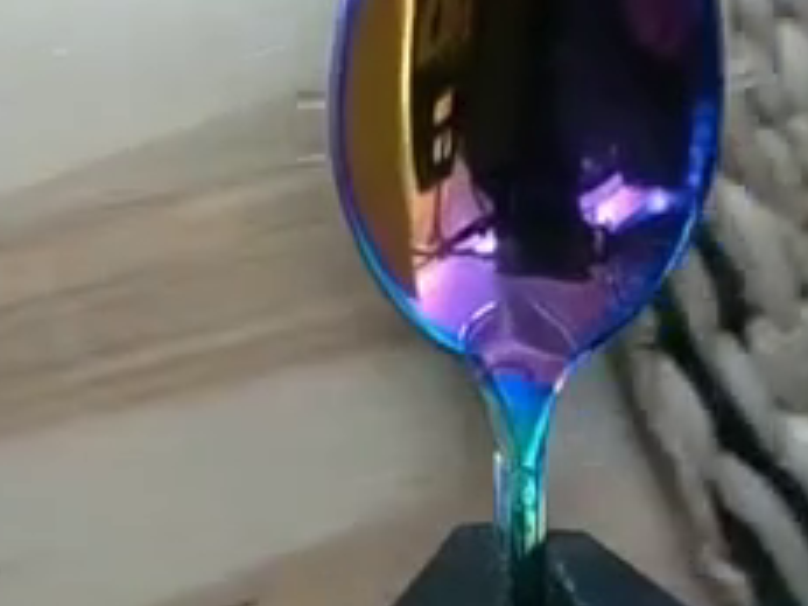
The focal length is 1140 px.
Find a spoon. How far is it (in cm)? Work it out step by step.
Location: (529, 15)
Opposite edges: (332, 169), (701, 206)
Apparent size = sqrt((701 - 332)^2 + (206 - 169)^2) = 371 px
Physical size: about 3.3 cm
Depth = focal length * physical size / apparent size = 1140 * 3.3 / 371 = 10.1 cm
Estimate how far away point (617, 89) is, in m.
0.10
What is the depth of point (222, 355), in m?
0.11
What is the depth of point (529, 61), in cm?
10.2
